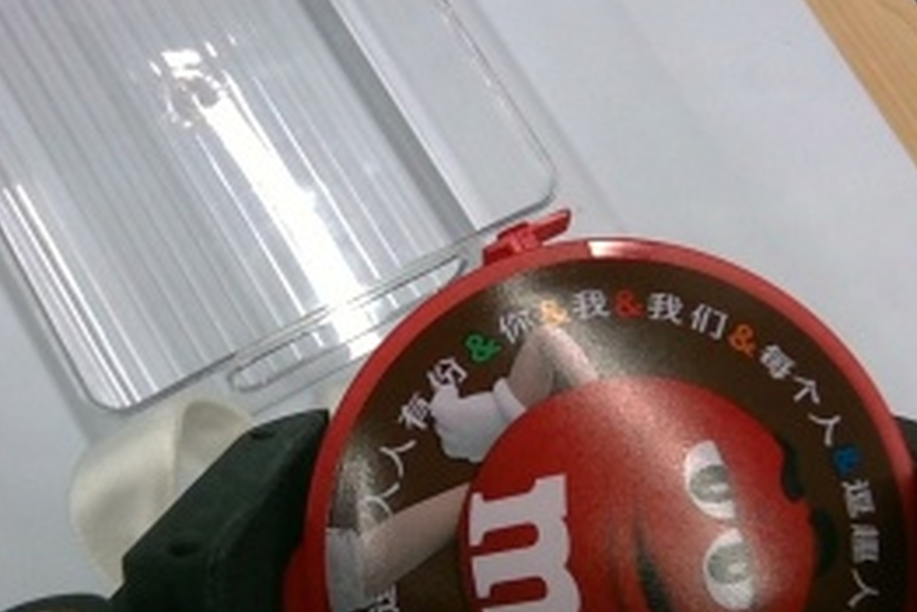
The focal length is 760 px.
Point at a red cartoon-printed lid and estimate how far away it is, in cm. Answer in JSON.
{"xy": [603, 575], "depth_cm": 7.5}
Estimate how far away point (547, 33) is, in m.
0.352
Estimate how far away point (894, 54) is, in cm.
42.4
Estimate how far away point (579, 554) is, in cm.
7.5
